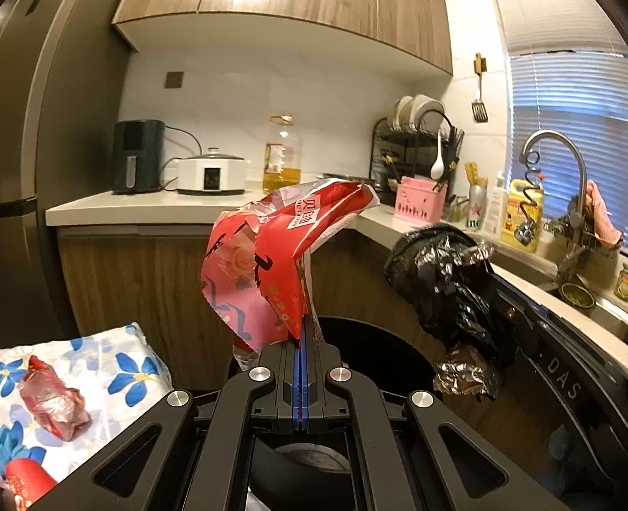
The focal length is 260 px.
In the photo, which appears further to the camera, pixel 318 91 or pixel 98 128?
pixel 318 91

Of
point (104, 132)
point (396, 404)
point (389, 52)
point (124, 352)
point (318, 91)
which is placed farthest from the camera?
point (318, 91)

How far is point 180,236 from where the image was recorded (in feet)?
2.120

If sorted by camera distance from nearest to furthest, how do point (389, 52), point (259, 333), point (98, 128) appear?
1. point (259, 333)
2. point (98, 128)
3. point (389, 52)

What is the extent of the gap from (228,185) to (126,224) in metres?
0.390

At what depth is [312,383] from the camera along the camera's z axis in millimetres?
79

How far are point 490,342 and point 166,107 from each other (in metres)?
1.350

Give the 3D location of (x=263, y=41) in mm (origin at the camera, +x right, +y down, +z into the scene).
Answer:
(-212, -974, 878)

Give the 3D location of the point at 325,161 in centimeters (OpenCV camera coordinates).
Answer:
(5.9, -46.8, 125.3)

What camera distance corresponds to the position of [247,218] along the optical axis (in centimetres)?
11.9

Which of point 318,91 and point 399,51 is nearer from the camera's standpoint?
point 399,51

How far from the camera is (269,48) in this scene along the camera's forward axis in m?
0.962

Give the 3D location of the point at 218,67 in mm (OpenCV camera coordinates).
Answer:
(-440, -895, 946)

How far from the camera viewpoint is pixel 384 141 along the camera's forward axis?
127.4cm

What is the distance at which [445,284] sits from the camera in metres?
0.124

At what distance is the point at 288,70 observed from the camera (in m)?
1.047

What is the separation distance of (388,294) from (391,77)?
124.2 cm

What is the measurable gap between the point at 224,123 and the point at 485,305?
1.233 meters

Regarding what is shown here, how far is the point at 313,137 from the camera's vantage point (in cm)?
119.7

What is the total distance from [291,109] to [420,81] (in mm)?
740

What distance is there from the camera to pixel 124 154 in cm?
73.6

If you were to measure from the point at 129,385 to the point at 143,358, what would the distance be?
59mm

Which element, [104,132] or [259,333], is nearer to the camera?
[259,333]
